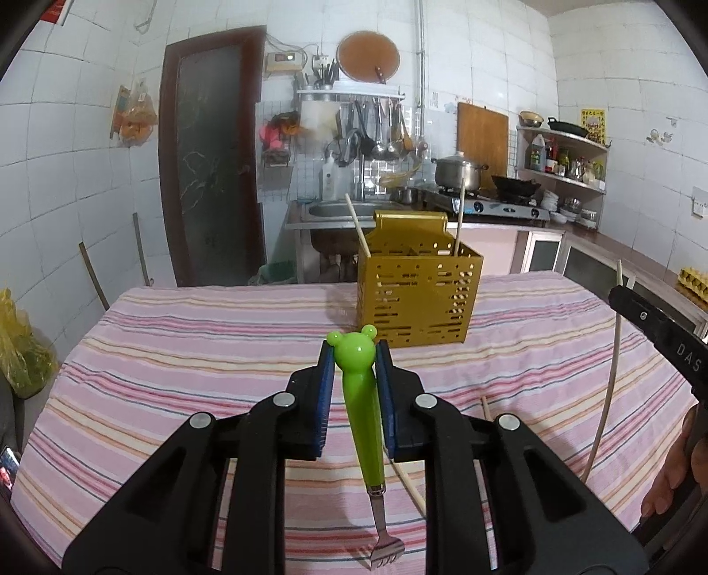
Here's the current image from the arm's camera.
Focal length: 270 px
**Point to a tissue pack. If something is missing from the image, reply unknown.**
unknown

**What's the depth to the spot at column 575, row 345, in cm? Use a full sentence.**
The spot at column 575, row 345 has a depth from the camera of 32.9 centimeters.

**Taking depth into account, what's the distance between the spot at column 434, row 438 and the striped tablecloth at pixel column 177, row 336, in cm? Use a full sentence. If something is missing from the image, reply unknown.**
The vector from the spot at column 434, row 438 to the striped tablecloth at pixel column 177, row 336 has a length of 39.9 centimeters.

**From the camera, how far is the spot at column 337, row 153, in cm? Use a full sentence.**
From the viewpoint of this photo, the spot at column 337, row 153 is 136.8 centimeters away.

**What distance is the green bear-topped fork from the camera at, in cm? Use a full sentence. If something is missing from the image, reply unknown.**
The distance from the camera to the green bear-topped fork is 11.1 centimeters.

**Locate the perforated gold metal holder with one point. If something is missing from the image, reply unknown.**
column 418, row 294

